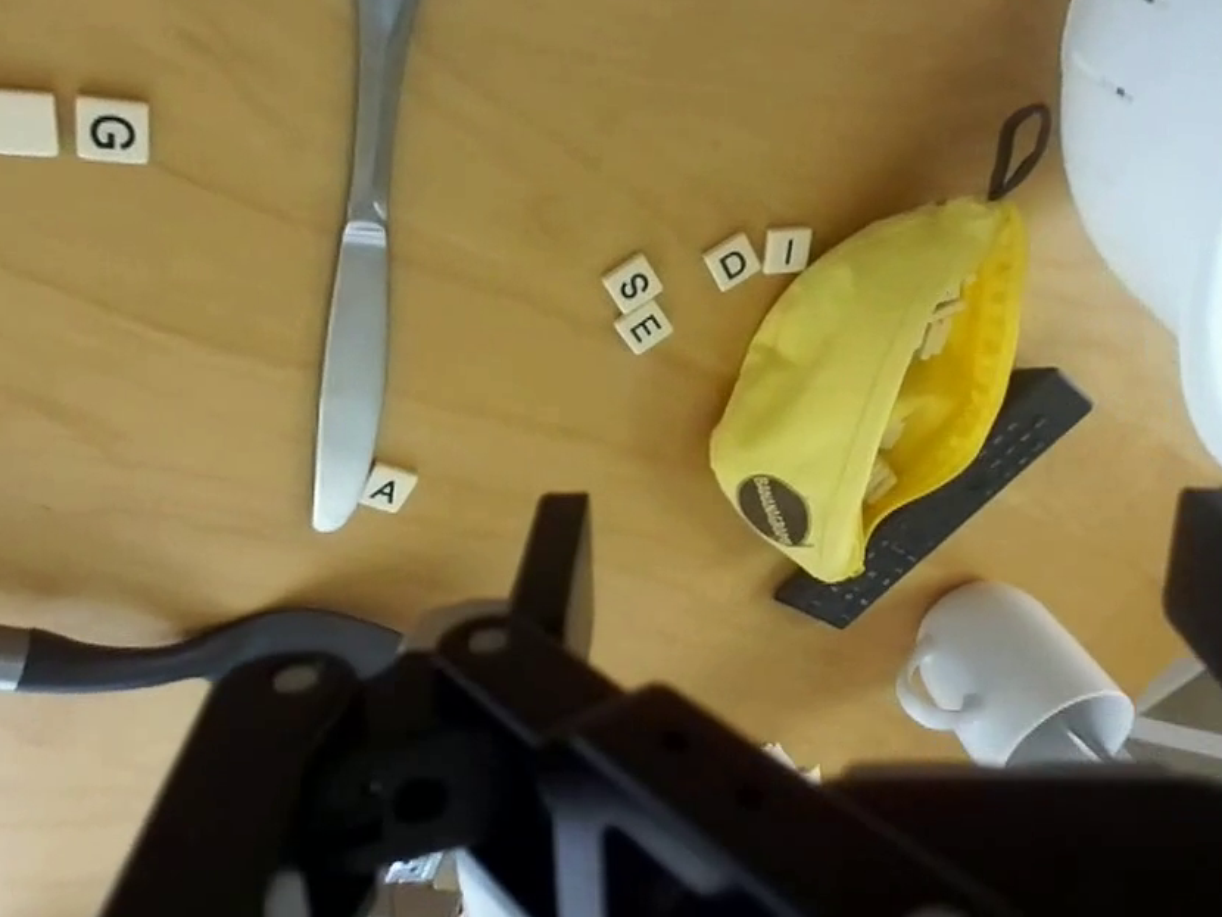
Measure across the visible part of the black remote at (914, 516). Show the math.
Real size: about 17.7 cm
Opposite edges: (806, 614), (1067, 378)
Size in the image = sqrt((1067 - 806)^2 + (614 - 378)^2) = 352 px
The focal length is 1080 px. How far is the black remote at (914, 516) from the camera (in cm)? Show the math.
Depth = focal length * real size / size in the image = 1080 * 17.7 / 352 = 54.3 cm
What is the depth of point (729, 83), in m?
0.386
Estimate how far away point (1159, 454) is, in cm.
60.4
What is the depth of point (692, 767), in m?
0.093
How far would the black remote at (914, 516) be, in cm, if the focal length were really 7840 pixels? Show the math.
Depth = focal length * real size / size in the image = 7840 * 17.7 / 352 = 394.2 cm
